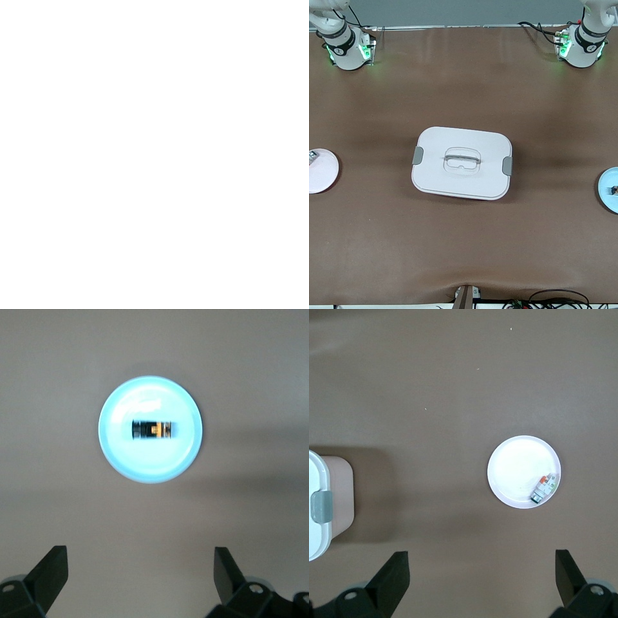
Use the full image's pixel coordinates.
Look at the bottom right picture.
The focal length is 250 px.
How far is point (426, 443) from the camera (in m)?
0.643
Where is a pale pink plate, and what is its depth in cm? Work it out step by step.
Location: (516, 470)
Endpoints: (487, 472), (561, 472)
Span in pixels = 561 - 487 = 74 px
Real span: about 18.5 cm
Depth = focal length * real span / span in pixels = 250 * 18.5 / 74 = 62.5 cm
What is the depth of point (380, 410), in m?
0.639
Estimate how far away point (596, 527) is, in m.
0.649
